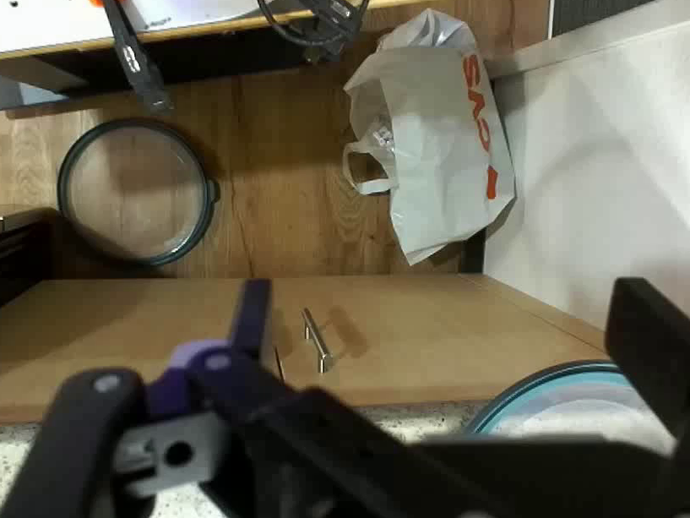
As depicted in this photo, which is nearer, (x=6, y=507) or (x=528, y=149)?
(x=6, y=507)

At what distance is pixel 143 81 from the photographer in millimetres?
455

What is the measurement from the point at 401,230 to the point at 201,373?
103.0 cm

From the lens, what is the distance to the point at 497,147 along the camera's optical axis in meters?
1.088

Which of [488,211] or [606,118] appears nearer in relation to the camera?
[606,118]

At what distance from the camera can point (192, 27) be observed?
479 millimetres

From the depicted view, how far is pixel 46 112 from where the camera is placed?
46.45 inches

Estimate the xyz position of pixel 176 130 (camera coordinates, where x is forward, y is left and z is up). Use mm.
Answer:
(1219, 337, 256)

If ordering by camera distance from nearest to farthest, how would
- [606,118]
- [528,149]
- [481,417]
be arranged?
[481,417] → [606,118] → [528,149]

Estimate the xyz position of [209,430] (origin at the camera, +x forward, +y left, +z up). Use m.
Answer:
(0.114, 0.025, -0.032)

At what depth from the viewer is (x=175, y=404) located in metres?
0.112

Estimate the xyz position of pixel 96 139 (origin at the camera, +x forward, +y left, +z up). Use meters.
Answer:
(1.197, 0.487, 0.234)

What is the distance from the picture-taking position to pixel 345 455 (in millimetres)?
85

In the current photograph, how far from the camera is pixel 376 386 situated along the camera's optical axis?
635 mm

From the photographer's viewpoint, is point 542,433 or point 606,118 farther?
point 606,118

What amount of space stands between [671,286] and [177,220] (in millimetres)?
886

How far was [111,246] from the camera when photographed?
4.042ft

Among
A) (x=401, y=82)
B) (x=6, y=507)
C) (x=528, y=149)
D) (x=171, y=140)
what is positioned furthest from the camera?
(x=171, y=140)

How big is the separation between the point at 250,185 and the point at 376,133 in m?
0.318

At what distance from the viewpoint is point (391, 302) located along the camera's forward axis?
1037 mm

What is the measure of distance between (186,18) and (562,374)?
0.408 metres

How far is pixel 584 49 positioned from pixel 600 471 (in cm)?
91.5

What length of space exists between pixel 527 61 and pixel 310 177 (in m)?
0.472
